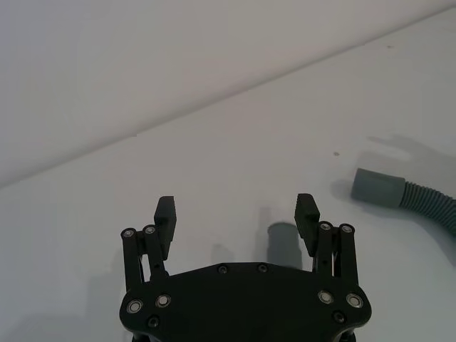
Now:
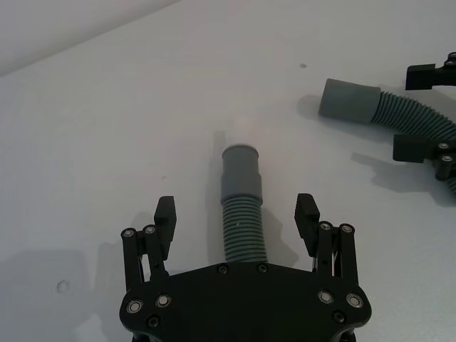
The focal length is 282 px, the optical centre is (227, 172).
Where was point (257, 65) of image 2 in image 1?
[296, 155]
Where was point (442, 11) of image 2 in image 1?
out of view
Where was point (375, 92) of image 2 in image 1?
[400, 182]
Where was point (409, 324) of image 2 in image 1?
out of view
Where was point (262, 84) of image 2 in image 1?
[300, 171]
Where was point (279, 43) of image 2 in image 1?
[314, 136]
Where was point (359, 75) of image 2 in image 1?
[386, 164]
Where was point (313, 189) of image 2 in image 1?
hidden
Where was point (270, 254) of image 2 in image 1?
hidden
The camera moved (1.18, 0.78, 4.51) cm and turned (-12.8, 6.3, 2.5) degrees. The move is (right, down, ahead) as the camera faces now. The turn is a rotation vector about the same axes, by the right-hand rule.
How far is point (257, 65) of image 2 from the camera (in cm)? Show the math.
In image 1: (296, 155)
Lens distortion: small
Corrected for the turn = (296, 155) rotated by (12.8, -6.3, -2.5) degrees = (264, 88)
Disparity in y = 88 - 65 = 23 px
Pixels from centre = 88 - 172 = -84 px
Depth = (focal length · move down - pixels from centre · move ahead) / disparity = (282 · 0.78 - (-84) · 4.51) / 23 = (219.96 - (-378.84)) / 23 = 598.8 / 23 = 26.0 cm
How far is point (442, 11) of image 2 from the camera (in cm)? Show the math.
In image 1: out of view, so can't triangulate
Estimated depth ≈ 32.1 cm
